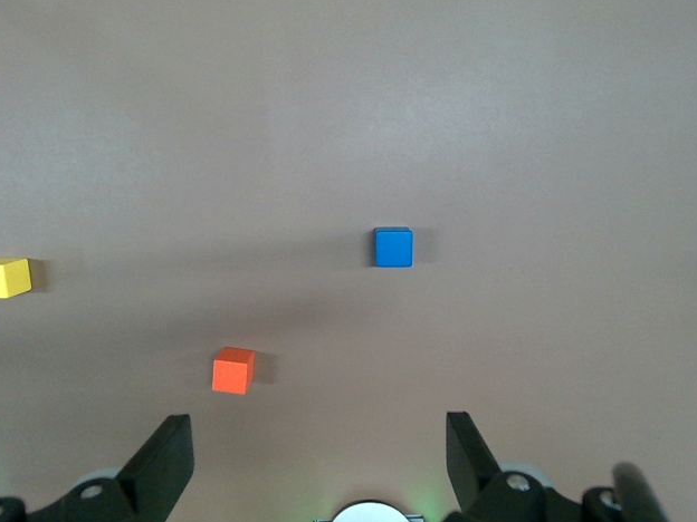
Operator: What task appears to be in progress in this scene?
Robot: Possibly picking up or arranging blocks.
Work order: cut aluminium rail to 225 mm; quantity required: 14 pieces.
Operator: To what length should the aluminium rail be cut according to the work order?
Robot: The aluminium rail should be cut to 225 mm.
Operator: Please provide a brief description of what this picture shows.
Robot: A yellow, a blue and an orange block rest on a plain greyish surface, with dark gripper parts visible along the bottom edge.
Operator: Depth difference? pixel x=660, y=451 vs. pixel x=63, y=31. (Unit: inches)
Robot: 3.9 in
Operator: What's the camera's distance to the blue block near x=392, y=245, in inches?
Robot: 23.1 in
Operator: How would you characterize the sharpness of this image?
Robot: Generally clear and in focus.
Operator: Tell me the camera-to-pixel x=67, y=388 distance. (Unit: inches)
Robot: 27.3 in
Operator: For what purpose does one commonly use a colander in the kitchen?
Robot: A colander is commonly used to drain water from foods such as pasta or washed vegetables.
